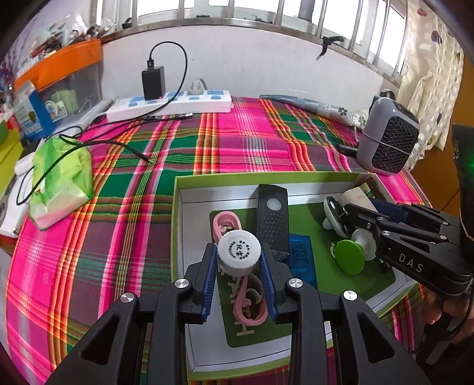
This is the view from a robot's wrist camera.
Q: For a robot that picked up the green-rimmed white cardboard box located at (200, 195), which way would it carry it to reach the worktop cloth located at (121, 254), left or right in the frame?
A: Left.
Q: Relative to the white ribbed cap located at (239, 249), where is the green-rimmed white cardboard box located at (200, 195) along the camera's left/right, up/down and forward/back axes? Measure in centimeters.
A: Left: 3.5 cm, then up: 3.4 cm, then forward: 5.5 cm.
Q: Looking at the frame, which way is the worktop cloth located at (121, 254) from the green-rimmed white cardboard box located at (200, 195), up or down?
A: Down.
